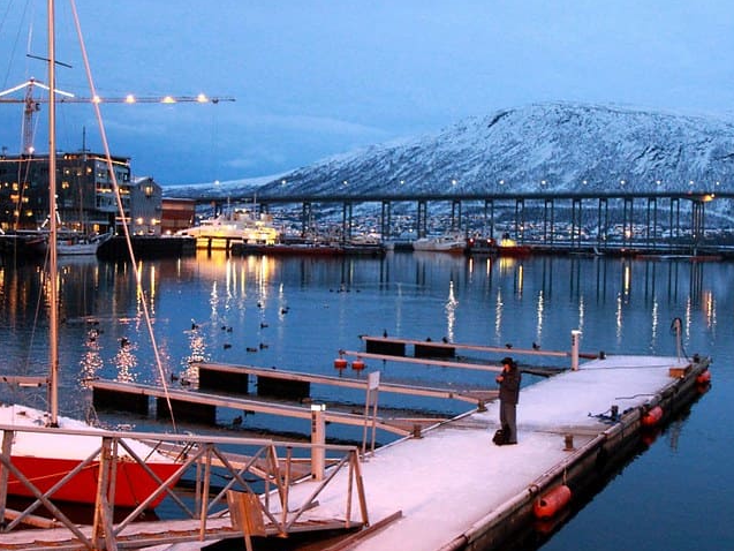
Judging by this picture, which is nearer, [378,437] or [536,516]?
[536,516]

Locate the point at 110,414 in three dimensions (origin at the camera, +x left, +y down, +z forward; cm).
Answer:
(737, 399, 2849)

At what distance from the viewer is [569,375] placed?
31.3 meters

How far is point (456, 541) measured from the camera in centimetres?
1366

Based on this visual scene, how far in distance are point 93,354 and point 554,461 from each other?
1019 inches

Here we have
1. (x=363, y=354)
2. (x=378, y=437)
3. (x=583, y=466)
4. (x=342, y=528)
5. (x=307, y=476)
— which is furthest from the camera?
(x=363, y=354)

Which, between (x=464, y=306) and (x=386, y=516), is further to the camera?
(x=464, y=306)

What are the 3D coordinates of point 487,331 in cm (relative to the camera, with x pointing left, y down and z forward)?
(-681, 314, 5506)

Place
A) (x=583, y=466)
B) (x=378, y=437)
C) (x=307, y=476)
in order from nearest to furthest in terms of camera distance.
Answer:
(x=307, y=476)
(x=583, y=466)
(x=378, y=437)

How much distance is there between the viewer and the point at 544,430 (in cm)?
2190

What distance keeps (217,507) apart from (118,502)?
2.04 metres

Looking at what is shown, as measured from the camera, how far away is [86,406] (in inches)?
1114

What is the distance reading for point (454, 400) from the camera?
3177 cm

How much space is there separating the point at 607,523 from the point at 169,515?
8.24 metres

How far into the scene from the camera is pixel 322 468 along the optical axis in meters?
16.2

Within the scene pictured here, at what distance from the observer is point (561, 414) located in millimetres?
24014

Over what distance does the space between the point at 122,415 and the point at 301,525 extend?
54.2 feet

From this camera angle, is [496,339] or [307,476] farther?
[496,339]

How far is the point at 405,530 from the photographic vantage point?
14170 mm

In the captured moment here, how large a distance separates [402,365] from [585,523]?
71.9 feet

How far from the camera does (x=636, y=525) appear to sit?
18.6 meters

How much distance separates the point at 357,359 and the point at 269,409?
56.5ft

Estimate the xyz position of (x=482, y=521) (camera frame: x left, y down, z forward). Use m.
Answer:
(-1.72, 3.66, 14.65)
